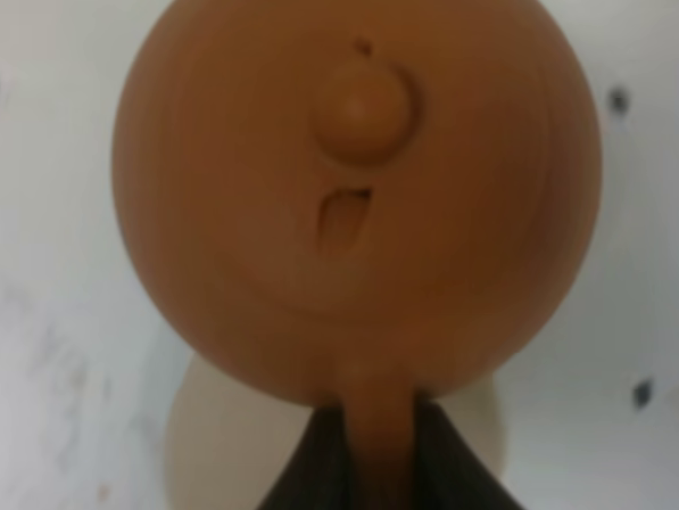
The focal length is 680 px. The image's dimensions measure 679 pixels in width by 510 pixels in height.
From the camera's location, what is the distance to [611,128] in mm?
252

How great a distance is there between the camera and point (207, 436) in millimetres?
218

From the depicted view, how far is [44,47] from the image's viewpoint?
8.74 inches

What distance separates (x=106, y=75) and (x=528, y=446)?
7.45 inches

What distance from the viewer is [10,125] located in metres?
0.219

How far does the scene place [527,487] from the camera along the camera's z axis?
0.784 ft

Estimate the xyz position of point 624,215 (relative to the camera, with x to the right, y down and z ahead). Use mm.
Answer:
(104, -14, 251)

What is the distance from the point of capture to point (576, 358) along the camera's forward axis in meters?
0.245

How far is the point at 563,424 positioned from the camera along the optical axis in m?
0.243

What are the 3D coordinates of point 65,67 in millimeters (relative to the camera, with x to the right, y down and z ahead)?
(-87, -60, 223)

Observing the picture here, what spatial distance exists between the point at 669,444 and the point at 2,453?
22.6cm

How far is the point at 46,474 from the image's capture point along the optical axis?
0.708 feet

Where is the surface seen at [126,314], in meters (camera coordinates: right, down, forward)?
(-0.069, 0.019, 0.222)

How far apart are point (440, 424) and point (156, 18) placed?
0.579 ft

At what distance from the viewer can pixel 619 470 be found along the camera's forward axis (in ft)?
0.802

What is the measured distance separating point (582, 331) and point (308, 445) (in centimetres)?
17.2

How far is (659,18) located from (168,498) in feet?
0.793

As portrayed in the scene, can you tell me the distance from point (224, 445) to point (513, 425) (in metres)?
0.100
